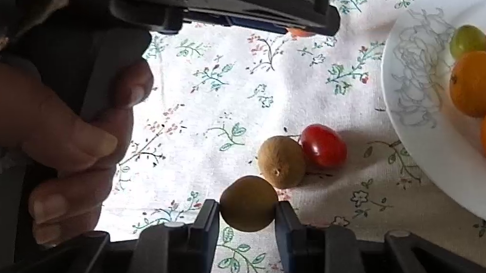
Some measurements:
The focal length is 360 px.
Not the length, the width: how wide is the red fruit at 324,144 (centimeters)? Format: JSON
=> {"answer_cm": 2.9}
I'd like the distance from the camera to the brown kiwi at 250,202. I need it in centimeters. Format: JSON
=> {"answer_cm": 13.7}
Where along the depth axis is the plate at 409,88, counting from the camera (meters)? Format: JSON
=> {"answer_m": 0.184}
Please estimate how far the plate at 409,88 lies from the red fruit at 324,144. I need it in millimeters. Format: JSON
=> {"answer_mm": 58}
